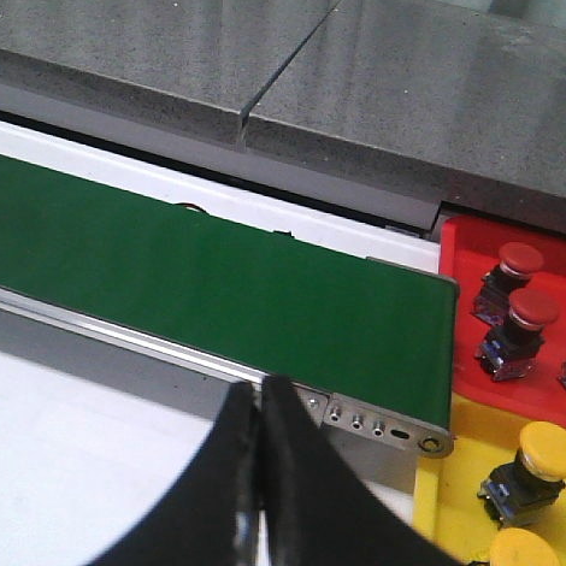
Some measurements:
I need to move sideways to line up with the yellow tray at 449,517, and the move is 0.126 meters right.
I need to move sideways to line up with the yellow button at 554,457, and the move is 0.173 meters right.
Along the tool axis, the yellow tray sits beyond the tool tip by 0.218 meters.
